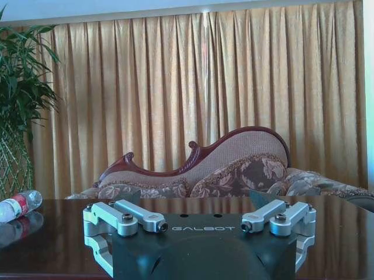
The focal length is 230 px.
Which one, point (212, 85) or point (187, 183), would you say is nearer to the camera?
point (187, 183)

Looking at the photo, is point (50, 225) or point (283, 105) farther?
point (283, 105)

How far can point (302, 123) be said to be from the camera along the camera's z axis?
2.438 metres

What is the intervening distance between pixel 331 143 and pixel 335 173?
1.030 ft

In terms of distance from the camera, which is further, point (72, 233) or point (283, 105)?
point (283, 105)

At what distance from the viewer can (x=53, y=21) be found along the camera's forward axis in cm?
244.7

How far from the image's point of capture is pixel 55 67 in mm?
2587

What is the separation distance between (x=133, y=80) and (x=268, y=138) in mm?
1569

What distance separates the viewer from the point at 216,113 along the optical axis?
2.481 meters

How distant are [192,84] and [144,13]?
2.955 feet

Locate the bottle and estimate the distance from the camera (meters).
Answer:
[19, 204], 0.663 meters

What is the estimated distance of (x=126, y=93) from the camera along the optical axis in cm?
254.9

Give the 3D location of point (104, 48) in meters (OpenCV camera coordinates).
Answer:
(-0.894, -1.045, 2.547)

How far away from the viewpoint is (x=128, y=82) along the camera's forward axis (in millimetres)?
2542

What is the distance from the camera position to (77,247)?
1.551 ft

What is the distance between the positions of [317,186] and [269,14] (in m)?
2.012

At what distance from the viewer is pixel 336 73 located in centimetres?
240.5

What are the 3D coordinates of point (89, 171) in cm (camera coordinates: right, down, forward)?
(-109.9, 34.7, 262.1)
